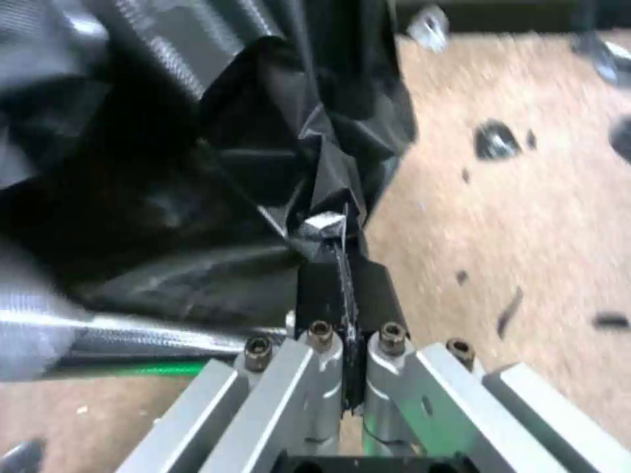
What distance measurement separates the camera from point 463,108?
1.505 feet

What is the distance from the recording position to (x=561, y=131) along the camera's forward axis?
16.49 inches

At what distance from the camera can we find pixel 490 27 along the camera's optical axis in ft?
1.641

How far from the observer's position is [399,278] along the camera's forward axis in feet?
1.252

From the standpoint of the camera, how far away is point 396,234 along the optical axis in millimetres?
404

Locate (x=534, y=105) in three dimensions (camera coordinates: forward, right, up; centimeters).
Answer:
(44.0, 30.2, 13.8)

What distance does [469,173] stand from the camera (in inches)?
16.56

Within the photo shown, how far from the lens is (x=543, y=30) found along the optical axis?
1.597 ft

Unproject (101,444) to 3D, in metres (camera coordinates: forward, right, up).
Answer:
(0.334, -0.228, -0.165)

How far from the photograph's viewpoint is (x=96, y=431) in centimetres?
33.9

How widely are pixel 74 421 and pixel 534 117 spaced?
63.5 cm

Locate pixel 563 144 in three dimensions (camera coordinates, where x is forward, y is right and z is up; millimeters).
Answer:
(413, 323, 92)

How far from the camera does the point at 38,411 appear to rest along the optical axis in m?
0.356

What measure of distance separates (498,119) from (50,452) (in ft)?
2.049

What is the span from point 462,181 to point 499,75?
155 mm

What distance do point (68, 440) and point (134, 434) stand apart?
0.077m
